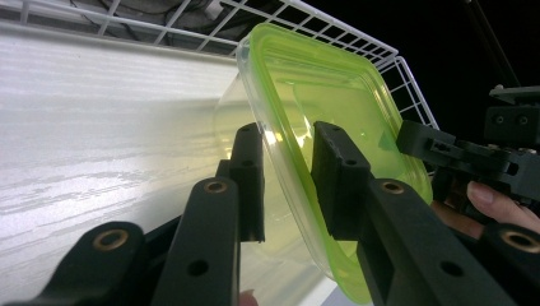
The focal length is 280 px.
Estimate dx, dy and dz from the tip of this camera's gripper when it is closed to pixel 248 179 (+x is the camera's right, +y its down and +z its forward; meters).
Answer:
(-0.011, 0.012, -0.028)

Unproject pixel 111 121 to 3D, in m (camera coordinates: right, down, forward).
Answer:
(-0.064, -0.013, 0.111)

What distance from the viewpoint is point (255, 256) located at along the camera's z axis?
0.445ft

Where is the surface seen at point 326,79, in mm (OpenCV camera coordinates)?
(36, -47, 176)

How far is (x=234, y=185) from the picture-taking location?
7.4 centimetres

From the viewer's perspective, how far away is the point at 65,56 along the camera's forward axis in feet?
0.357

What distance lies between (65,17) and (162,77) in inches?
1.72

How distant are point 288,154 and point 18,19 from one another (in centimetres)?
11.3

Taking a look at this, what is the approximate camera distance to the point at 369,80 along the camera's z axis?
0.687ft

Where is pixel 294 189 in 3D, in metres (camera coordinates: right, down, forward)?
(0.008, 0.012, 0.095)

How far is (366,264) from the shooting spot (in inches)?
3.03

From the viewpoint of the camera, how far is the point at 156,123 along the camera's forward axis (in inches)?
4.90

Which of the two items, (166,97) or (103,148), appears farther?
(166,97)

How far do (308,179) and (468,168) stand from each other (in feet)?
0.525

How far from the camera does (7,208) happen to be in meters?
0.082

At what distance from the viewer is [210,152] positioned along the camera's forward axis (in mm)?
140

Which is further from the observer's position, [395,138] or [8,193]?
[395,138]

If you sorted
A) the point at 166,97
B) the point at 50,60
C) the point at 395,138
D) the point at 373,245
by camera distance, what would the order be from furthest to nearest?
the point at 395,138 > the point at 166,97 > the point at 50,60 > the point at 373,245

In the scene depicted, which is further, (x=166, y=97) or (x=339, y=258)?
(x=166, y=97)

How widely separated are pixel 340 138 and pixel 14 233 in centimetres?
10.4

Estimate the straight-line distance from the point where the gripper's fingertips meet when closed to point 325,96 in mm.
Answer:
75

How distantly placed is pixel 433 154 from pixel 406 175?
0.024 m

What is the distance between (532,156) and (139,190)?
0.232 meters

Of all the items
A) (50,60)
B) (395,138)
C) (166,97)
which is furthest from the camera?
(395,138)

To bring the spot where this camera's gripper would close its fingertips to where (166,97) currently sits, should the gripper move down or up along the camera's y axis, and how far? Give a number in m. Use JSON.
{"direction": "up", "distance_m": 0.022}

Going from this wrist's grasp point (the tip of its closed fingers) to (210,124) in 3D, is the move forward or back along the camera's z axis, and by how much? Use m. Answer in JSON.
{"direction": "forward", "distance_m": 0.039}

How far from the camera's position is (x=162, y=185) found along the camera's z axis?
4.55 inches
